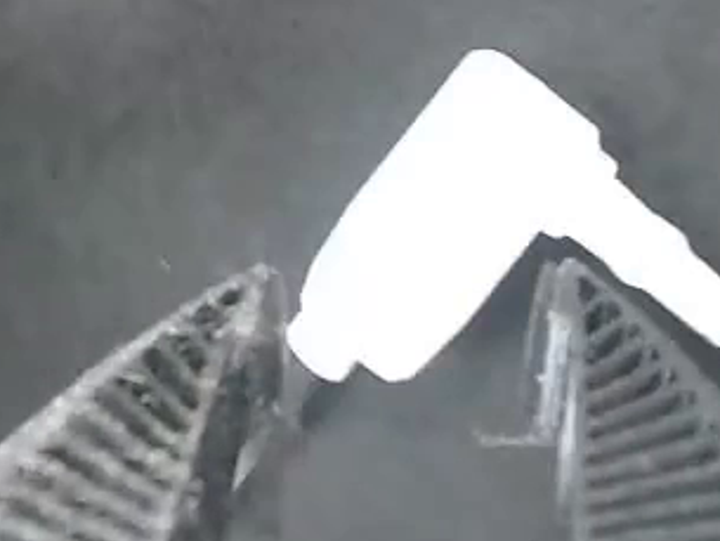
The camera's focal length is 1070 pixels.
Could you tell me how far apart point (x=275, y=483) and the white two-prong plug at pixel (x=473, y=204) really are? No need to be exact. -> The 3D distance between point (x=275, y=483) and the white two-prong plug at pixel (x=473, y=204) comes to 63 mm.
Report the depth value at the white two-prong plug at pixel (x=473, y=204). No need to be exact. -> The white two-prong plug at pixel (x=473, y=204) sits 156 mm from the camera.
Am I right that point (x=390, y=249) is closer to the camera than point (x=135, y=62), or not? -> Yes.
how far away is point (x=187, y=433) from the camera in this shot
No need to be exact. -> Point (x=187, y=433) sits 105 mm from the camera.
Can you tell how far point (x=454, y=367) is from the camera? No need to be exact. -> In camera coordinates, point (x=454, y=367) has a depth of 182 mm.
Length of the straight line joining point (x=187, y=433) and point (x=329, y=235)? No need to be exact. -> Straight-line distance, point (x=187, y=433) to point (x=329, y=235): 80 mm.
